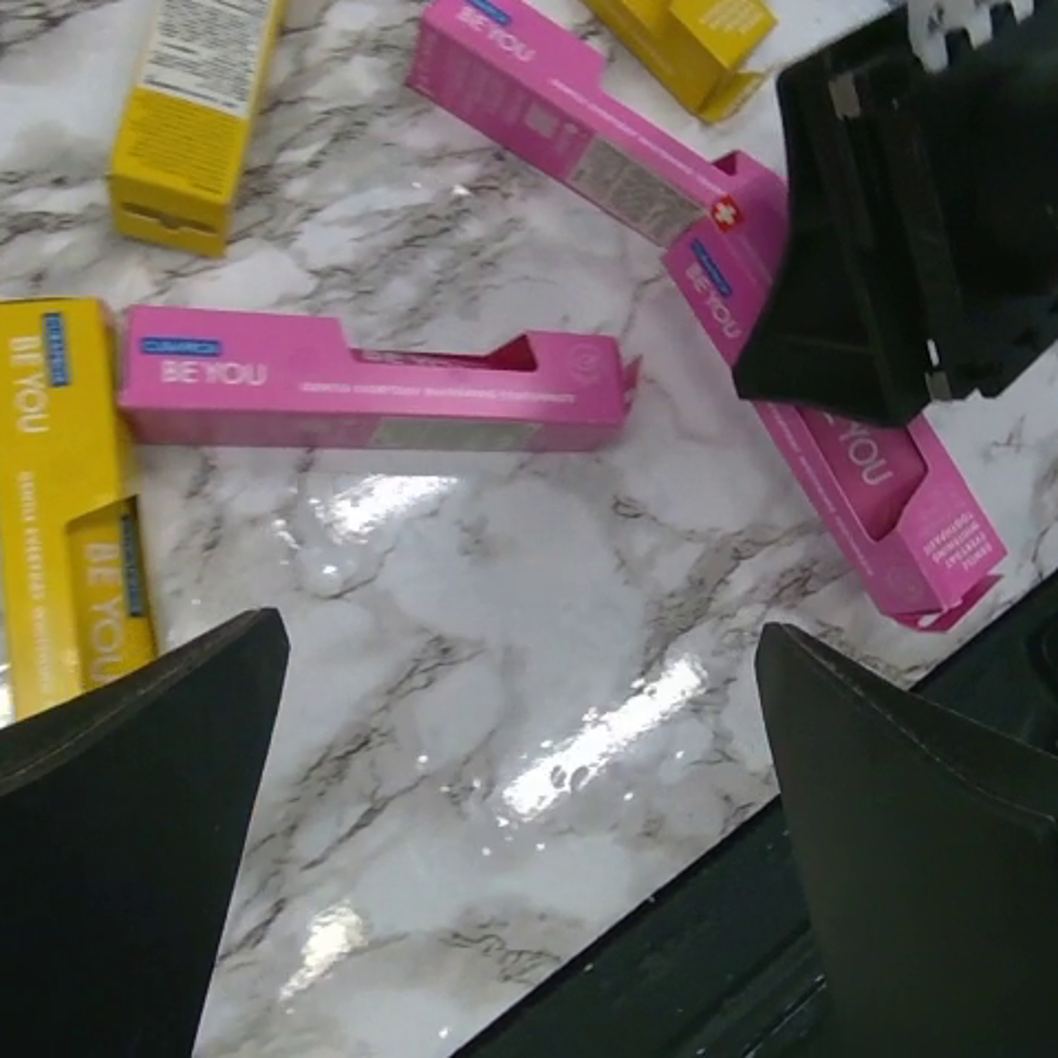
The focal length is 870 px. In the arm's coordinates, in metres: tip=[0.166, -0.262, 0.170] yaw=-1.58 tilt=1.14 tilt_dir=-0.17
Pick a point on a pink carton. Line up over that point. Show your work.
Pink carton: at (263, 380)
Going straight down, the gripper lands at: (385, 699)
Error right in the image ≈ -0.047 m
Error up in the image ≈ 0.093 m
Image right, in the arm's axes = (cos(yaw), sin(yaw)) = (cos(-1.58), sin(-1.58)) = (-0.009, -1.000)
Image up, in the arm's axes = (-sin(yaw), cos(yaw)) = (1.000, -0.009)
Move = error right × image right + error up × image up = -0.047 × (-0.009, -1.000) + 0.093 × (1.000, -0.009) = (0.093, 0.046) m
Goal = tip + move = (0.166, -0.262) + (0.093, 0.046) = (0.259, -0.216) m
Distance to move = √(0.093² + 0.046²) = 0.104 m
Already lined up (within 0.02 m)? 0.104 ≥ 0.02, so no
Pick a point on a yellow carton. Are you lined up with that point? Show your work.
Yellow carton: at (195, 100)
Going straight down, the gripper lands at: (385, 699)
Error right in the image ≈ -0.075 m
Error up in the image ≈ 0.186 m
Image right, in the arm's axes = (cos(yaw), sin(yaw)) = (cos(-1.58), sin(-1.58)) = (-0.009, -1.000)
Image up, in the arm's axes = (-sin(yaw), cos(yaw)) = (1.000, -0.009)
Move = error right × image right + error up × image up = -0.075 × (-0.009, -1.000) + 0.186 × (1.000, -0.009) = (0.187, 0.073) m
Goal = tip + move = (0.166, -0.262) + (0.187, 0.073) = (0.353, -0.189) m
Distance to move = √(0.187² + 0.073²) = 0.201 m
Lined up (within 0.02 m)? 0.201 ≥ 0.02, so no
